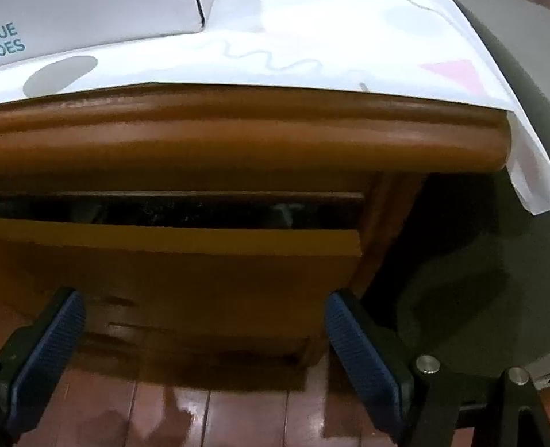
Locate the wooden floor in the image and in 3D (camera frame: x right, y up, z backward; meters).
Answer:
(210, 432), at (-0.078, -0.306, -0.444)

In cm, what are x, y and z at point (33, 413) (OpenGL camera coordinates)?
(-5.5, -4.9, -6.2)

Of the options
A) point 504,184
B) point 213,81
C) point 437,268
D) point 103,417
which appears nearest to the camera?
point 213,81

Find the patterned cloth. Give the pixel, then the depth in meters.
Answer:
(353,24), 0.129 meters

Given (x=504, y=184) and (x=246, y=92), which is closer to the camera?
(x=246, y=92)

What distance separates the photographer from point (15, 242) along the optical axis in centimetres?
17.6

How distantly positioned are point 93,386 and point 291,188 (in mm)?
491

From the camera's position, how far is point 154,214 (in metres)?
0.20

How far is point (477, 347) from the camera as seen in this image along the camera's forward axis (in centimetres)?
25.2

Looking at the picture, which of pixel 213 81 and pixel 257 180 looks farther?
pixel 257 180

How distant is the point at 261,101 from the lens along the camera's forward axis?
0.340 feet

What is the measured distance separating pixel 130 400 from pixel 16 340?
48.2 cm

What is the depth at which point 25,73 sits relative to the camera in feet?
0.37

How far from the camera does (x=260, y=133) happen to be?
0.355 feet

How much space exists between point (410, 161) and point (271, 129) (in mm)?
49

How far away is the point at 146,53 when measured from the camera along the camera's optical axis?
0.11m

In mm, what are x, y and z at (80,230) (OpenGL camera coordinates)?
(-109, -5, -179)

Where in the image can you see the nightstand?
(164,134)

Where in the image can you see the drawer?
(152,254)

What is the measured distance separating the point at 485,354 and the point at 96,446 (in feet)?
1.69

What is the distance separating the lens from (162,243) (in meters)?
0.18
